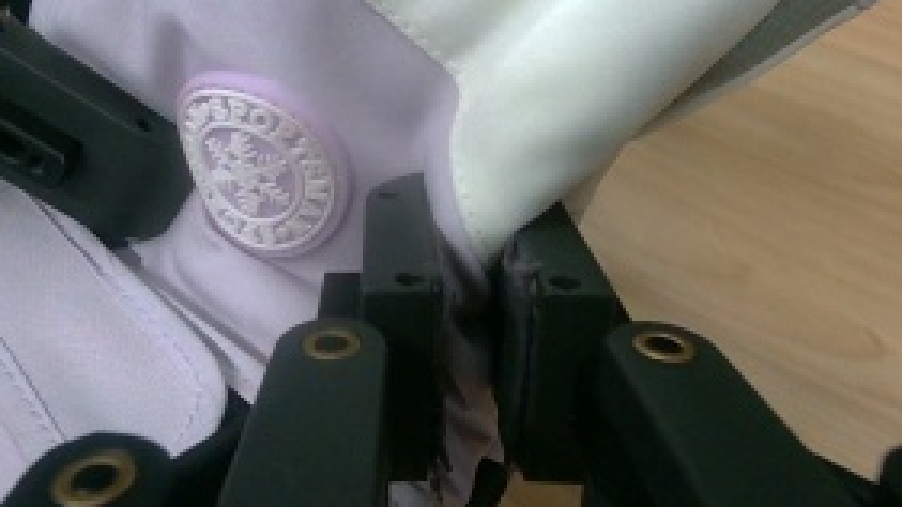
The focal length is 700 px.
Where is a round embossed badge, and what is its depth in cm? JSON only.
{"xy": [271, 187], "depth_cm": 9.6}
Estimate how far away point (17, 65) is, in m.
0.109
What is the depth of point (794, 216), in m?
0.239
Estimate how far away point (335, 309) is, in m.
0.084
